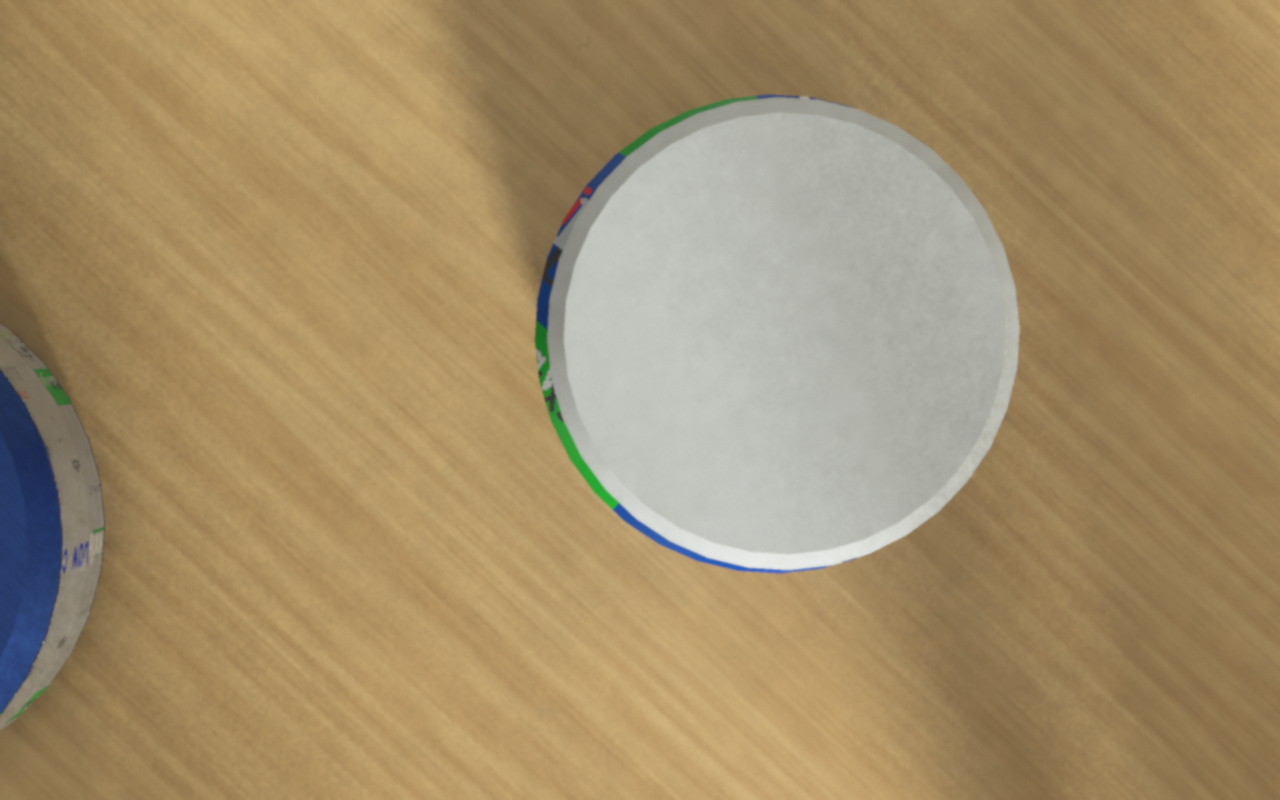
1. How far off is the jar near [776, 333] from whoever took this picture?
(a) 0.154 m (b) 0.249 m
b
2. what depth is the spot at [853, 564] at
(a) 0.362 m (b) 0.254 m
a
3. Check whether the distance from the camera to the spot at [347, 56] is below 0.9 m.
(a) Yes (b) No
a
4. i need the depth for the spot at [956, 471]
(a) 0.402 m (b) 0.645 m (c) 0.250 m
c
5. Which is nearer in depth, the spot at [1103, 410] or the spot at [669, 315]?
(a) the spot at [669, 315] (b) the spot at [1103, 410]
a
6. What's the range from the camera to the spot at [948, 230]?
(a) 0.530 m (b) 0.249 m (c) 0.171 m (d) 0.363 m
b
7. Is the separation between the spot at [255, 291] and the camera under 0.6 m?
(a) No (b) Yes
b
